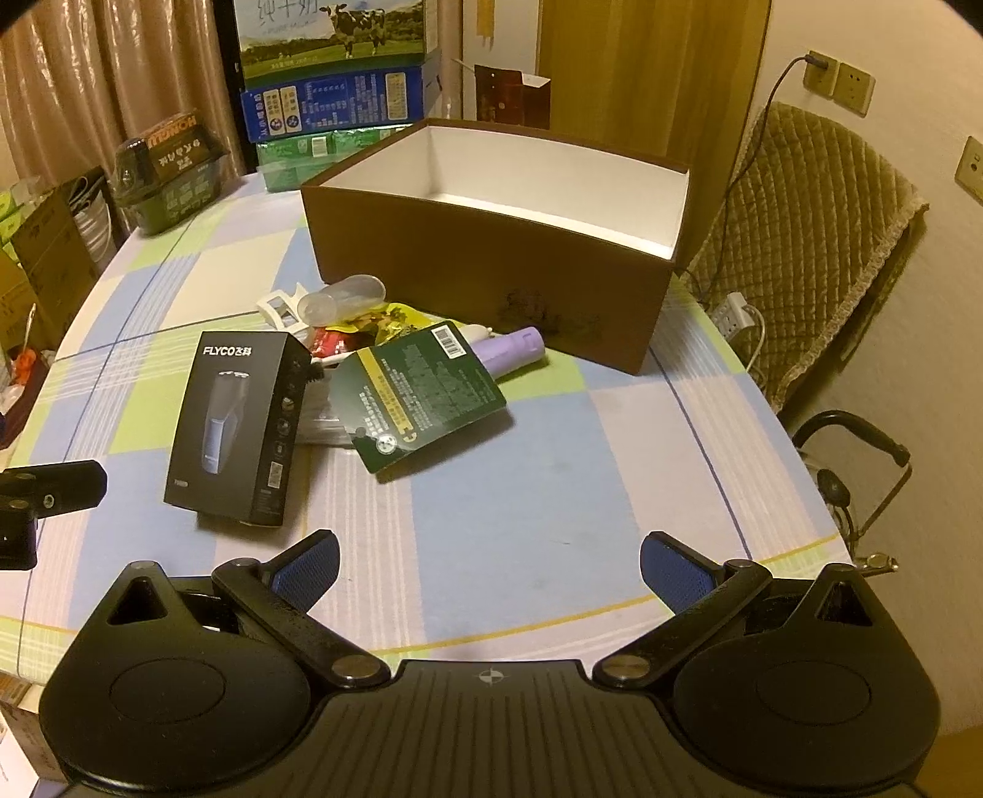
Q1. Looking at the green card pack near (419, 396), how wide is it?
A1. 10.9 centimeters

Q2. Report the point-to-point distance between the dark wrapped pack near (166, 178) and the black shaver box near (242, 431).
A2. 56.5 centimeters

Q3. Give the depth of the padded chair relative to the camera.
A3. 61.2 centimeters

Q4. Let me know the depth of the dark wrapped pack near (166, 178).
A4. 49.7 centimeters

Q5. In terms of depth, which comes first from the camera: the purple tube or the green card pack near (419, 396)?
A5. The green card pack

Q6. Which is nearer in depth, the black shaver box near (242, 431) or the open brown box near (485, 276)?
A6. The black shaver box

